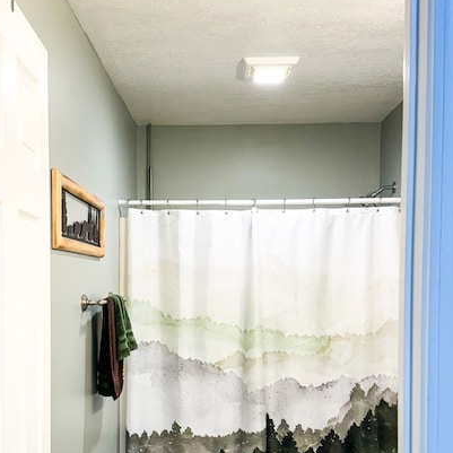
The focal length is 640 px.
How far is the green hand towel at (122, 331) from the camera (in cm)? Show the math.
Endpoints: (112, 294), (123, 360)
Actual size ≈ 29.8 cm
Size in the image = sqrt((123 - 112)^2 + (360 - 294)^2) = 67 px
Depth = focal length * actual size / size in the image = 640 * 29.8 / 67 = 284.7 cm
